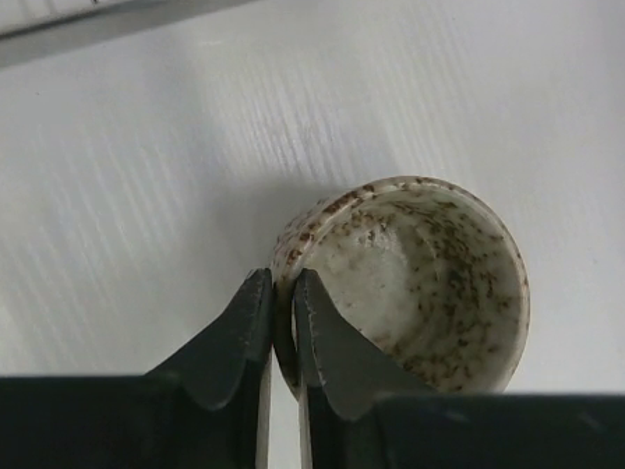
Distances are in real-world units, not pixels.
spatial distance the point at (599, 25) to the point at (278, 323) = 19 centimeters
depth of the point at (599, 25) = 23 centimeters
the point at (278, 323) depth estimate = 14 centimeters
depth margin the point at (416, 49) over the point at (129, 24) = 4 centimeters
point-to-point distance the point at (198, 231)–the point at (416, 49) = 10 centimeters
